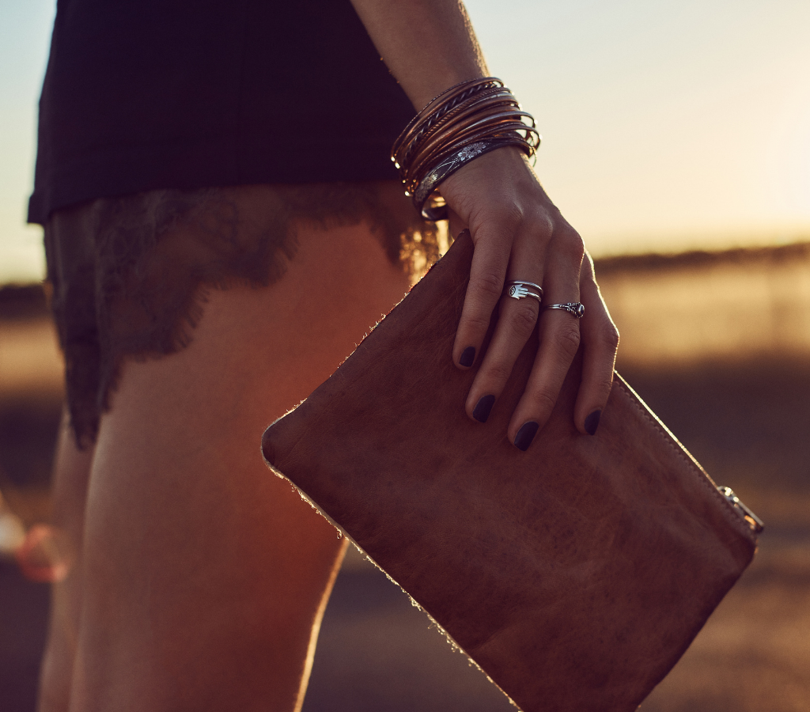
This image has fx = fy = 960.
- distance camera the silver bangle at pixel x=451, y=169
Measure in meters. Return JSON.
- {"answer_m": 0.449}
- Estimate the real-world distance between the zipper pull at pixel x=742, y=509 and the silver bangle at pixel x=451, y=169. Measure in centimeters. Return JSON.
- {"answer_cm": 25.6}
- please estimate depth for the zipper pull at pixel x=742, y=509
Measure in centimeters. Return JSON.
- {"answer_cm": 53.7}
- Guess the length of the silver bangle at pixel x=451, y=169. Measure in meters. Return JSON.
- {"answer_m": 0.058}
